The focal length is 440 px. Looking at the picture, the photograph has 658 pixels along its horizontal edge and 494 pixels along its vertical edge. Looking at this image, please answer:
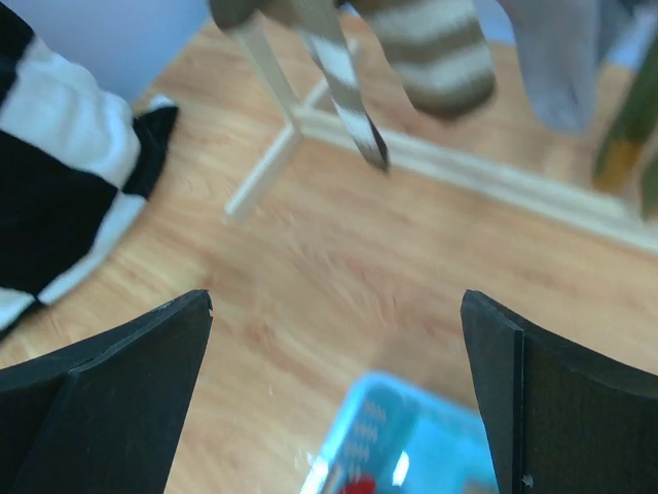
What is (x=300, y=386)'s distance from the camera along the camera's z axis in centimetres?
39.7

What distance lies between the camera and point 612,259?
1.191 feet

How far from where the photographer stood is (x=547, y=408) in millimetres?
83

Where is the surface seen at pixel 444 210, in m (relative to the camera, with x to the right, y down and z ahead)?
(0.116, -0.036, 0.434)

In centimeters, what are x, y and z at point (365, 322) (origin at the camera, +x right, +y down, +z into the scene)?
(3.4, 6.9, 40.6)

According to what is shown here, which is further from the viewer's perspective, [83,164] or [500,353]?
[83,164]

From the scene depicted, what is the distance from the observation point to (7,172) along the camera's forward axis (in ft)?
1.409

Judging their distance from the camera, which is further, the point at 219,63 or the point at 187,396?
the point at 219,63

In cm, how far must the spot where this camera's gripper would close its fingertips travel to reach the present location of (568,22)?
23.4

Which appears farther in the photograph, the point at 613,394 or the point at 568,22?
the point at 568,22

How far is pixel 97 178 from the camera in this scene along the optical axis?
0.500 meters

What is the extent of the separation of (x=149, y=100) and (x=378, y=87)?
35.2 cm

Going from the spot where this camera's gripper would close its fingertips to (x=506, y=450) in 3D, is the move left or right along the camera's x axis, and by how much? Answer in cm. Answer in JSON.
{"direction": "right", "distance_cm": 4.1}

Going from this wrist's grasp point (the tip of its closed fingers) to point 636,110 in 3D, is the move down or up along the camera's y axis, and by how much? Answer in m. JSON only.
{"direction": "up", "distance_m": 0.109}

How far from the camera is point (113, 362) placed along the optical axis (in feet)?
0.305

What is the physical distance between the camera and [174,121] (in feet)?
2.028

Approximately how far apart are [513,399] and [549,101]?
0.909 feet

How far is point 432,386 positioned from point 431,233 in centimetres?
14.5

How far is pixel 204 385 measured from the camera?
1.398 feet

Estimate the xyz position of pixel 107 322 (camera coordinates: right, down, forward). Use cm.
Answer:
(-24.2, 8.3, 49.7)

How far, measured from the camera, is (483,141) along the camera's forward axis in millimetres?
457

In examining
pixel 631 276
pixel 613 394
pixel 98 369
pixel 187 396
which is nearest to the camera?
pixel 613 394

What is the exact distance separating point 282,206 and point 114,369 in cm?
41.0

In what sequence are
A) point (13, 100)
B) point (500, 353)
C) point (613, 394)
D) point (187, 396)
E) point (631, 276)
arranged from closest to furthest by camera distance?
point (613, 394) → point (500, 353) → point (187, 396) → point (631, 276) → point (13, 100)

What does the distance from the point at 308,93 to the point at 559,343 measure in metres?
0.526

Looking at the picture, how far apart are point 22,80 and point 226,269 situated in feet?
0.894

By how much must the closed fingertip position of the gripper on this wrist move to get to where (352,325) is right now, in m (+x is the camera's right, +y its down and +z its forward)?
(0.020, 0.054, 0.259)
